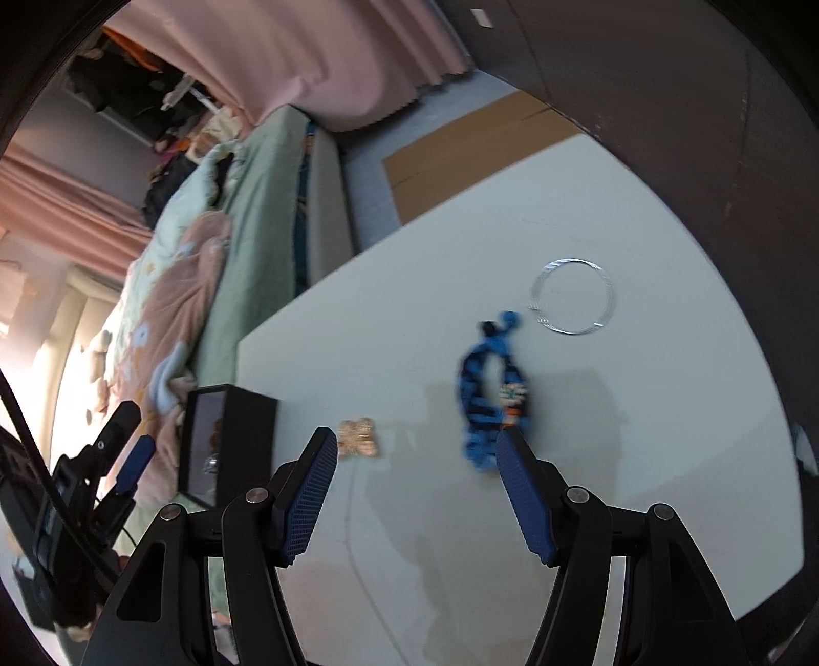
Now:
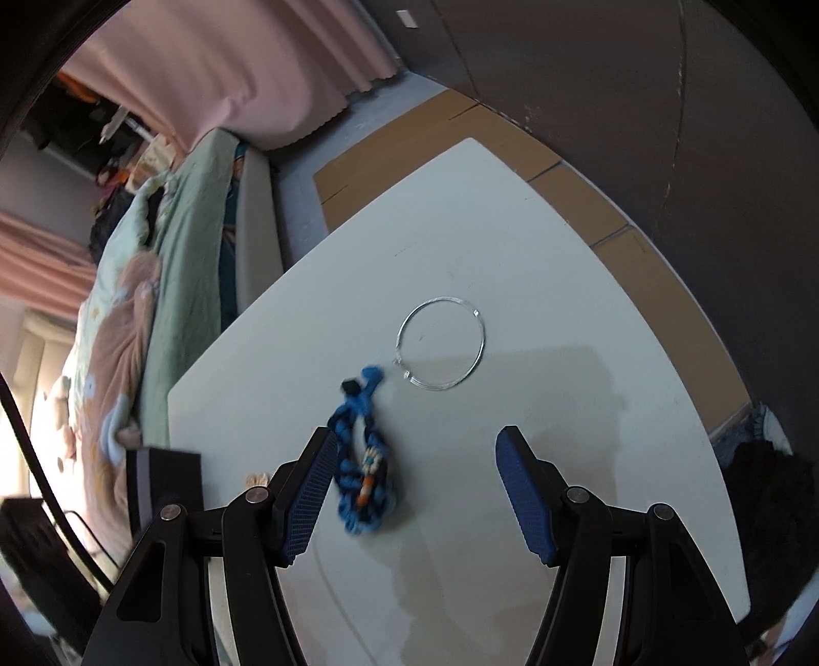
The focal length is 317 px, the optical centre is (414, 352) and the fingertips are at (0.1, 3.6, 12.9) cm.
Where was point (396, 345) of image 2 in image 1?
[531, 294]
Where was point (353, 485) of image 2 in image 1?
[487, 420]
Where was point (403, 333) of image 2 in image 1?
[538, 285]
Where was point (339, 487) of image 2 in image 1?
[470, 423]
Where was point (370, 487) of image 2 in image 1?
[515, 417]
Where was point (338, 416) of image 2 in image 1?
[472, 355]
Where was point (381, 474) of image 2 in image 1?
[524, 405]
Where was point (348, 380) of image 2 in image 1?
[484, 322]
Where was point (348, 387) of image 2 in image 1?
[485, 327]
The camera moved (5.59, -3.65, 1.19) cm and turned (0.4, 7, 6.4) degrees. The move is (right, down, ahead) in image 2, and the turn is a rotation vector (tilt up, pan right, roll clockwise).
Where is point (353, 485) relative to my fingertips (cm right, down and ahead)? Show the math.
In image 1: (487, 420)
Lens distortion: too large to triangulate
Depth ≈ 15.7 cm
Right of the camera ≈ -3.3 cm
Down from the camera ≈ 7.1 cm
From the fingertips = (right, down, depth) - fingertips = (-3.3, 7.1, 15.7) - (0.1, 3.6, 12.9) = (-3.4, 3.5, 2.8) cm
Would closing now pinch that exact spot? no
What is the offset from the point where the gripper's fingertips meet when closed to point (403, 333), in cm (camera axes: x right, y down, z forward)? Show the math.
In image 1: (538, 285)
Lens distortion: too large to triangulate
Depth ≈ 18.1 cm
Right of the camera = (x - centre x) · depth / focal length = (403 - 414) · 18.1 / 317 = -0.6 cm
Down from the camera = (y - centre y) · depth / focal length = (333 - 352) · 18.1 / 317 = -1.1 cm
From the fingertips = (right, down, depth) - fingertips = (-0.6, -1.1, 18.1) - (0.1, 3.6, 12.9) = (-0.7, -4.7, 5.2) cm
Would closing now pinch that exact spot? no
